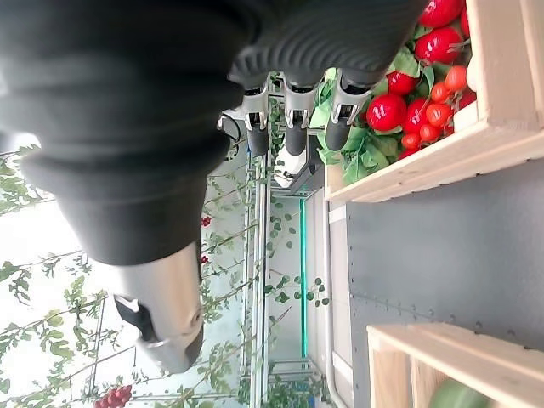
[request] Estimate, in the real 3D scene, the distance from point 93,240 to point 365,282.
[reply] ~59.7 cm
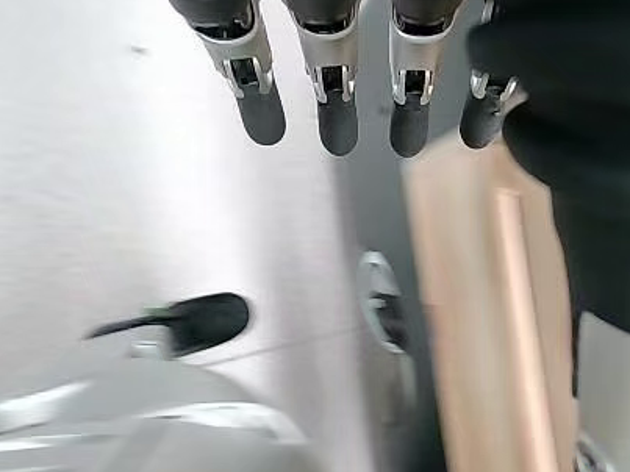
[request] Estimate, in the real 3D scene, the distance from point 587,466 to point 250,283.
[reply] ~77.3 cm
